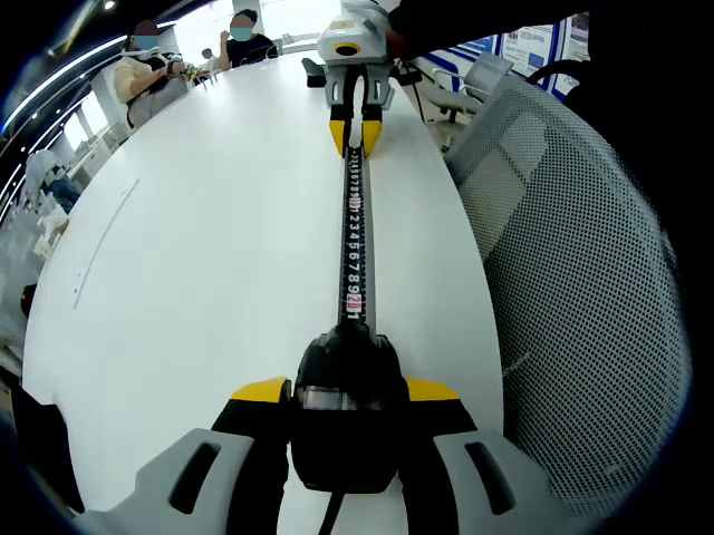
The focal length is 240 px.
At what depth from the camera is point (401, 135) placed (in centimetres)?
31.4

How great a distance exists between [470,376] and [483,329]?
1.62 inches

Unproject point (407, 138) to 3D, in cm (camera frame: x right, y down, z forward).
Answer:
(8.6, -19.9, 30.9)

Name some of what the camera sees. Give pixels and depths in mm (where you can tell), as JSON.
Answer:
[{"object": "black tape measure case", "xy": [348, 394], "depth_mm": 81}, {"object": "mesh chair", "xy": [579, 255]}]

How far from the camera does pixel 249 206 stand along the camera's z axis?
0.796 feet

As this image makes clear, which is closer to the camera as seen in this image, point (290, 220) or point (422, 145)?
point (290, 220)

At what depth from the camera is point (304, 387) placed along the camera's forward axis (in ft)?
0.286

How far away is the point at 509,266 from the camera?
0.200 metres

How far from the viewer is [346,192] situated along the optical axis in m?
0.236

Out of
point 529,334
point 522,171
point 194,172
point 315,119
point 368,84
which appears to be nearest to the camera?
point 529,334

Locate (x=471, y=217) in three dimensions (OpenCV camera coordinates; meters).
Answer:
(0.147, -0.065, 0.257)

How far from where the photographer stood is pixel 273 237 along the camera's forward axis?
0.715 ft

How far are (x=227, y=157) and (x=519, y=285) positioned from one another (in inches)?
16.75

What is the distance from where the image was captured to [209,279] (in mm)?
197

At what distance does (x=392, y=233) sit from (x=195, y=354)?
20.9cm

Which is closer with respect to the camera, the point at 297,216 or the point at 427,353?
the point at 427,353

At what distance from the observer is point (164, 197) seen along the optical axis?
27.3 centimetres

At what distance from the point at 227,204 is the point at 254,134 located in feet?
0.609
